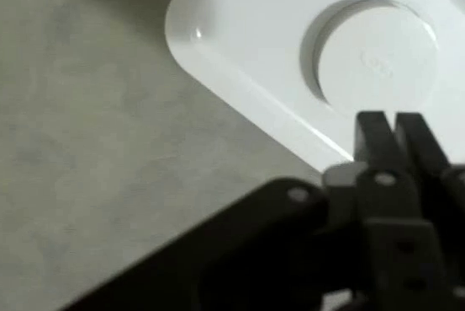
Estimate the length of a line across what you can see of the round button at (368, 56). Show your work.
Real size: about 5.1 cm
Opposite edges: (315, 61), (437, 51)
Apparent size = sqrt((437 - 315)^2 + (61 - 51)^2) = 122 px
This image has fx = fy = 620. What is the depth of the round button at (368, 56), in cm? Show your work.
Distance = focal length * real size / apparent size = 620 * 5.1 / 122 = 25.9 cm
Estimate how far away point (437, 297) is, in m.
0.086
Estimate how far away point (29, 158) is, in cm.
43.2
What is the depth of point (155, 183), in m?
0.453
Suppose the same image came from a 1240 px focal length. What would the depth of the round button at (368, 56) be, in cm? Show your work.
Distance = focal length * real size / apparent size = 1240 * 5.1 / 122 = 51.8 cm
